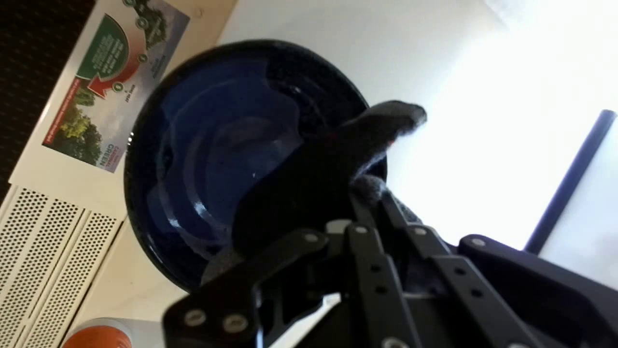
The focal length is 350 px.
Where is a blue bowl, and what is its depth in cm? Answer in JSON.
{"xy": [256, 95], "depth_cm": 25.0}
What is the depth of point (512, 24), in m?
0.367
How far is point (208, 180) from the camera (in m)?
0.254
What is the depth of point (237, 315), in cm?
8.6
